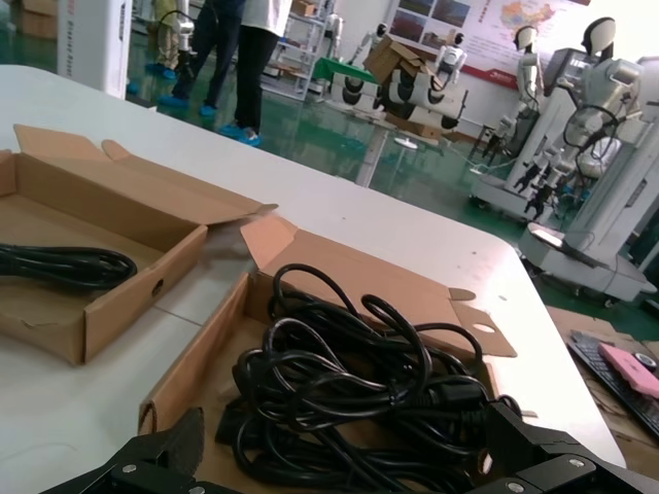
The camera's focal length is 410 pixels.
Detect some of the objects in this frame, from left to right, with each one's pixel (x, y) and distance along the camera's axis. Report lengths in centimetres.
- open cardboard box: [61, 189]; 44.6 cm
- black power cable: [76, 268]; 34.1 cm
- open cardboard box: [201, 377]; 31.5 cm
- metal shelving rack: [296, 60]; 410.2 cm
- black power cable: [320, 367]; 30.7 cm
- open cardboard box: [389, 55]; 160.6 cm
- open cardboard box: [423, 131]; 161.8 cm
- wall poster: [489, 28]; 402.6 cm
- black power cable: [615, 121]; 208.8 cm
- black keyboard: [638, 404]; 85.0 cm

